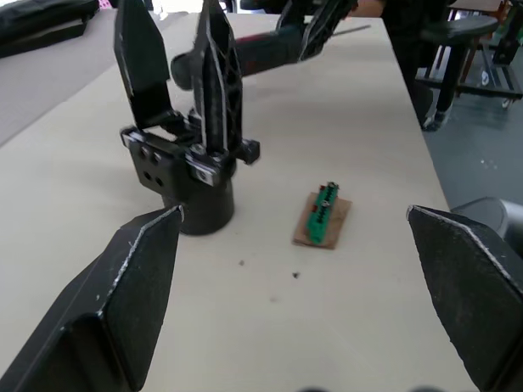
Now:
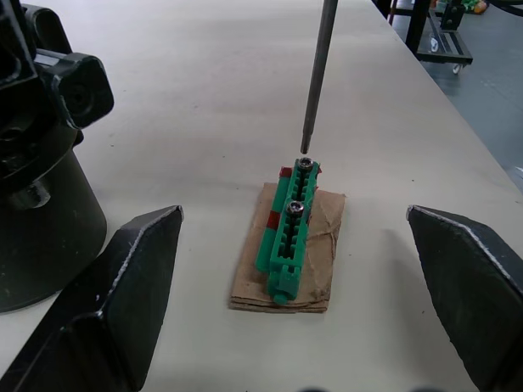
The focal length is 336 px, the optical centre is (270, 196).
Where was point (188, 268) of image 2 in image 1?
[275, 226]
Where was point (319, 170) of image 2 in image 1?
[338, 188]
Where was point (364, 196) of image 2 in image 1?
[362, 203]
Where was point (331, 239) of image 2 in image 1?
[341, 220]
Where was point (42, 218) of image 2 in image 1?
[224, 196]
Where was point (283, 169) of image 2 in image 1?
[321, 186]
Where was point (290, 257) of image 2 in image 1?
[321, 223]
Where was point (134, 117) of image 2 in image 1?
hidden
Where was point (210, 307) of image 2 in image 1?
[284, 241]
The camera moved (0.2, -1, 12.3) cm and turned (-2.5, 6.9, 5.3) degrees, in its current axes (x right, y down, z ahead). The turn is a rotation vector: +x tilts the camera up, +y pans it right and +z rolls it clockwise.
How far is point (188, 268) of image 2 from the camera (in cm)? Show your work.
Match in image 1: (275, 226)
Lens distortion: small
Corrected for the turn = (275, 226) rotated by (2.5, -6.9, -5.3) degrees = (237, 213)
Shift in y = 213 - 268 = -55 px
Pixels from centre = 213 - 196 = 17 px
Depth = (focal length * move down - pixels from centre * move ahead) / shift = (336 * (-1) - 17 * 12.3) / (-55) = (-336 - 209.1) / (-55) = -545.1 / (-55) = 9.9 cm
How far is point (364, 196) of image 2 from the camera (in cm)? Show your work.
Match in image 1: (362, 203)
Lens distortion: small
Corrected for the turn = (362, 203) rotated by (2.5, -6.9, -5.3) degrees = (319, 182)
Shift in x = 319 - 364 = -45 px
Pixels from centre = 319 - 270 = 49 px
Depth = (focal length * move right - pixels from centre * move ahead) / shift = (336 * 0.2 - 49 * 12.3) / (-45) = (67.2 - 602.7) / (-45) = -535.5 / (-45) = 11.9 cm
